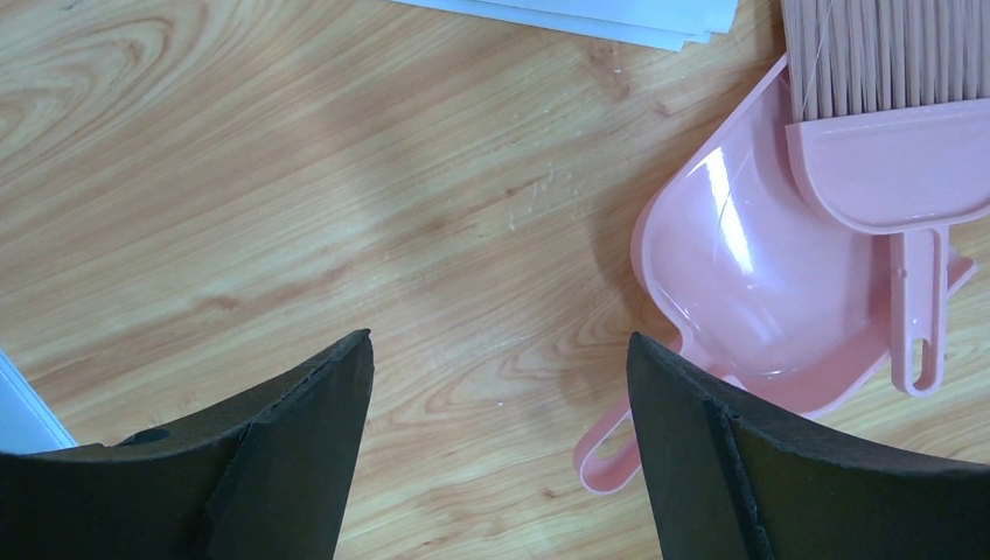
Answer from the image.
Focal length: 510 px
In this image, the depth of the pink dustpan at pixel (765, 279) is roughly 24.8 centimeters.
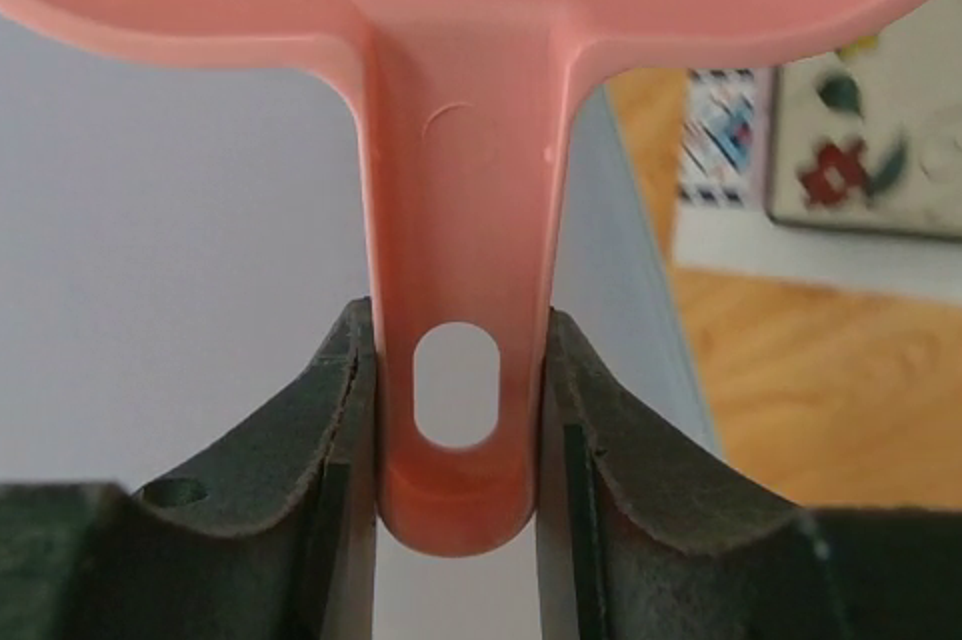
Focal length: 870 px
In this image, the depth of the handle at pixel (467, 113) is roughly 10.7 centimeters.
